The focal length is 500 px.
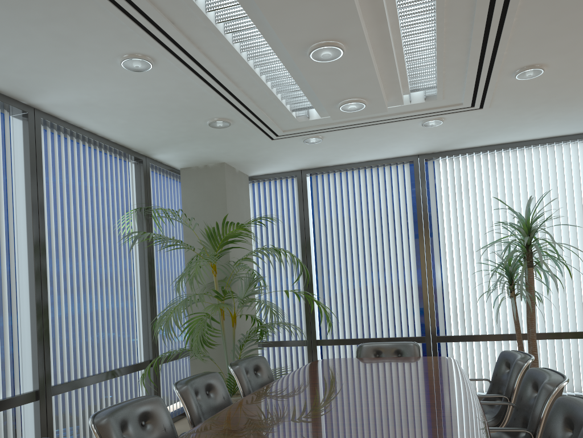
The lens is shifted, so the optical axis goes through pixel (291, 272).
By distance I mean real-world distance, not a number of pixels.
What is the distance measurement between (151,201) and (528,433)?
181 inches

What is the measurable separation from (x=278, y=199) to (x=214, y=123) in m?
2.38

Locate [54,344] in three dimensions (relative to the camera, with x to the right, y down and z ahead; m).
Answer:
(-2.03, 0.61, 4.31)

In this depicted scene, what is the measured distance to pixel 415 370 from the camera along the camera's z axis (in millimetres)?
3992

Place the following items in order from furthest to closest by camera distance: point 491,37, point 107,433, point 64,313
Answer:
point 64,313 > point 491,37 > point 107,433

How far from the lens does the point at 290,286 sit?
22.3ft

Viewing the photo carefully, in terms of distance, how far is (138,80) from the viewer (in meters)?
3.67

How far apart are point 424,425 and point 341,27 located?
213 centimetres

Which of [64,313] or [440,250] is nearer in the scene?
[64,313]

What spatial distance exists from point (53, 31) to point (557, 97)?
4.13 metres

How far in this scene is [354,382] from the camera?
11.9ft

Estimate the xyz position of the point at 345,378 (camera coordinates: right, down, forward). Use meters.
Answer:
(0.41, 0.80, 3.82)

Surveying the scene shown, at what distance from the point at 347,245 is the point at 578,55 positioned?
3455mm

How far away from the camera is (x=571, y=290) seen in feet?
19.2

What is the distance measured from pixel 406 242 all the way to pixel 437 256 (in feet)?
1.36

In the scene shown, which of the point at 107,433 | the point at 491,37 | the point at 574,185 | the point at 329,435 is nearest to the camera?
the point at 329,435

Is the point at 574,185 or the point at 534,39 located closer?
the point at 534,39

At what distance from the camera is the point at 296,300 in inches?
267

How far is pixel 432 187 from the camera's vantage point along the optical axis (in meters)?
6.31

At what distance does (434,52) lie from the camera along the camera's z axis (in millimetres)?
3636

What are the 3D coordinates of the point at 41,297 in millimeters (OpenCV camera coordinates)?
(-1994, 203, 4011)

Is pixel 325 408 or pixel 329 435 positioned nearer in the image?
pixel 329 435

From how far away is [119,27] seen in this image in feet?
9.70
